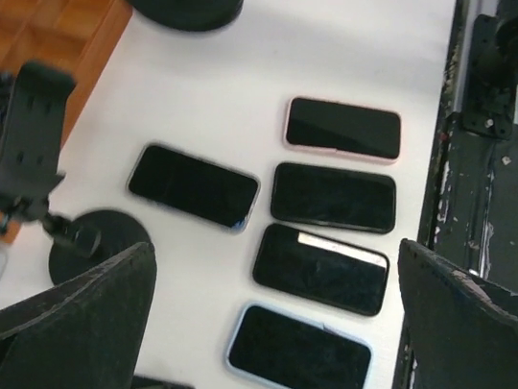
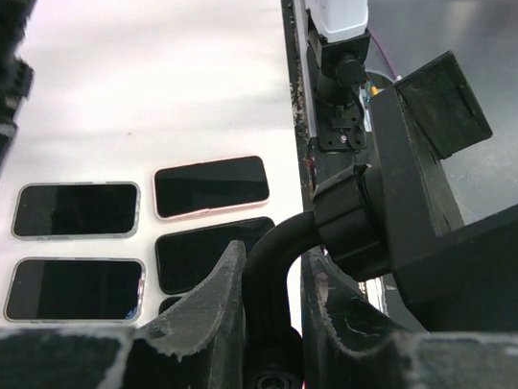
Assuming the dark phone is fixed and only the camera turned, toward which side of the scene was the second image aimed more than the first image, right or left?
right
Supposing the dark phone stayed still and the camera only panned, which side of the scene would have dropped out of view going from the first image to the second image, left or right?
left
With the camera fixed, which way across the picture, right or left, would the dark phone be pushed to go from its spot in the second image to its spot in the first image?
right
